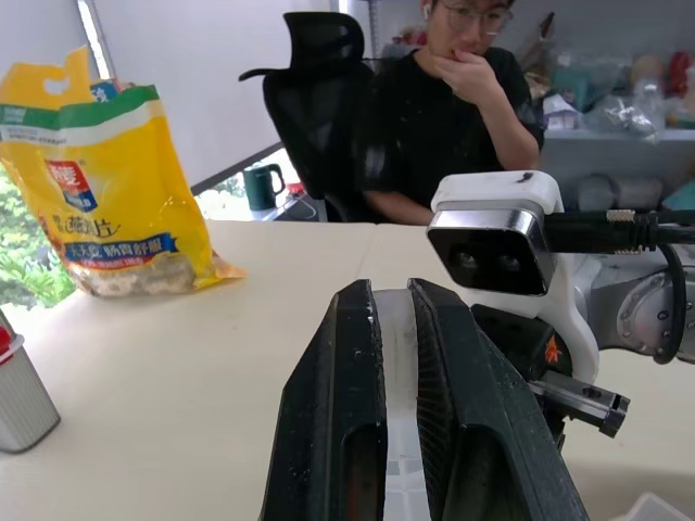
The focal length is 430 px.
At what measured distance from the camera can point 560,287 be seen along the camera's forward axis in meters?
0.174

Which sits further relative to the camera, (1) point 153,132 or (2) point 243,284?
(2) point 243,284

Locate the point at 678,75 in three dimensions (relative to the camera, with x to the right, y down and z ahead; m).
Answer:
(1.019, -0.578, 1.283)

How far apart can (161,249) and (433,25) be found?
705 mm

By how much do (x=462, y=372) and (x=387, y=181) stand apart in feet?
3.192

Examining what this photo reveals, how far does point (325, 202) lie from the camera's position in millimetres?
1112

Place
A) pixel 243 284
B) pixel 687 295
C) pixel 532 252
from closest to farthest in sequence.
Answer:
pixel 532 252
pixel 687 295
pixel 243 284

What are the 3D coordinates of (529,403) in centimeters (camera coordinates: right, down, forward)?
(2.8, 2.1, 6.4)

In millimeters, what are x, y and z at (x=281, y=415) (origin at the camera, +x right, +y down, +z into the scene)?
(-9, 23, 64)

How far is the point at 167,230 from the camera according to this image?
0.511m

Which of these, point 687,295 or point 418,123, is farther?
point 418,123

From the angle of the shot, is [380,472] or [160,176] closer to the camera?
[380,472]

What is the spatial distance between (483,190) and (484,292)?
0.055 m

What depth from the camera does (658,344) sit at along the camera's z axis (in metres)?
0.223

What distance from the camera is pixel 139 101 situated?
1.489 feet

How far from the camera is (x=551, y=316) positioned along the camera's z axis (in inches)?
7.14

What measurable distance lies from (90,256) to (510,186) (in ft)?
1.646

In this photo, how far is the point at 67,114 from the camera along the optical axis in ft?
1.424

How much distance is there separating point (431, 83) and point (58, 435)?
2.948ft

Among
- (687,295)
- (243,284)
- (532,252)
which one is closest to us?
(532,252)

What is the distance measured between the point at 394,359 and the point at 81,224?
0.504 meters

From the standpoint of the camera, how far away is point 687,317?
213 millimetres

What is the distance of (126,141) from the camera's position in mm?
455
